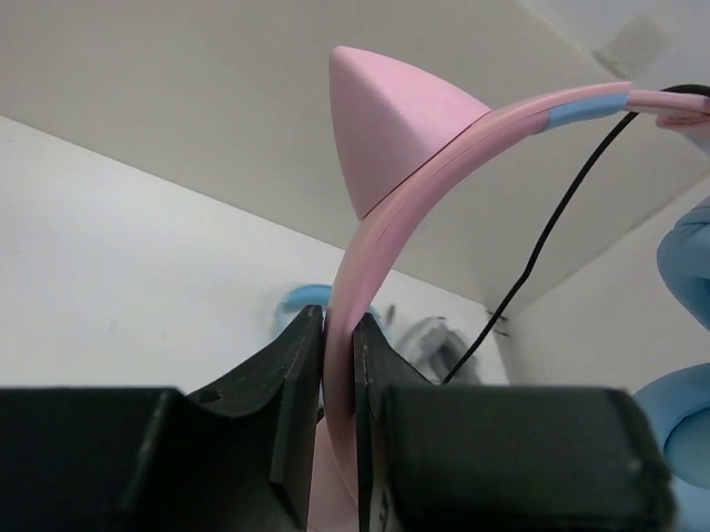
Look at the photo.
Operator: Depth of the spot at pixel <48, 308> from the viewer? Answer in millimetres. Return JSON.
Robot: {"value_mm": 547}
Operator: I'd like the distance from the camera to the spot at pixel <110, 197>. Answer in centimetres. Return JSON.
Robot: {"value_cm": 70.1}
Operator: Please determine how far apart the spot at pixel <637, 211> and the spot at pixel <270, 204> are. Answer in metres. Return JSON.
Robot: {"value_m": 0.749}
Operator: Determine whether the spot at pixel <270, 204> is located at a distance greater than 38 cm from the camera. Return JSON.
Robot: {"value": true}
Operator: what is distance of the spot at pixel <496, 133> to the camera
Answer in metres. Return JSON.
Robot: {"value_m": 0.112}
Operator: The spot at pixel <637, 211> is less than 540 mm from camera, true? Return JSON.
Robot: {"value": false}
